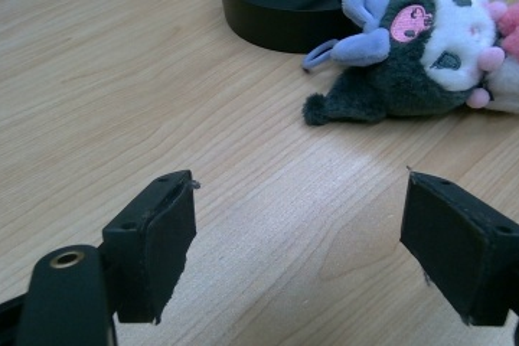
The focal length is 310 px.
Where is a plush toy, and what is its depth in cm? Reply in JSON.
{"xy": [421, 55], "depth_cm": 14.6}
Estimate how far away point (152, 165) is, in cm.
17.6
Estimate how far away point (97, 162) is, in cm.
18.1
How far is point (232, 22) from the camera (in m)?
0.236
